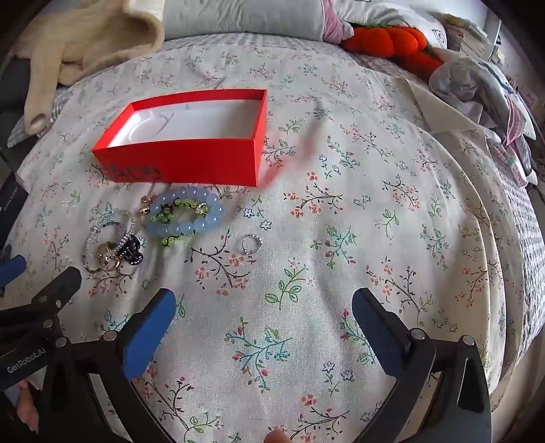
Could you work out the distance between pixel x=336, y=235 and pixel x=192, y=71? Answer in cm. Return JSON.
Answer:
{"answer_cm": 44.6}
Is it pixel x=192, y=71 or pixel x=353, y=281 that's farther from the camera? Return JSON.
Answer:
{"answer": "pixel x=192, y=71"}
Please compute the straight-line distance between pixel x=353, y=281 and pixel x=412, y=117. Answer in cm. Return JSON.
Answer:
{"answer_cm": 41.1}
which is nearer, pixel x=336, y=235 or pixel x=443, y=187
Return JSON.
Answer:
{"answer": "pixel x=336, y=235"}
distance camera pixel x=406, y=196
Answer in cm. Return JSON.
Answer:
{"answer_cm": 20.6}
Looking at this photo, what's the depth of pixel x=412, y=117? Answer in cm. Return JSON.
Answer:
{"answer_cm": 32.2}
How far off is pixel x=193, y=337 from whoever took this picture? Answer in cm. Return JSON.
Answer:
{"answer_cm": 12.8}
What's the distance between pixel x=193, y=337 and pixel x=406, y=196? Answer in cm. Return JSON.
Answer:
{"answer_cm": 25.8}
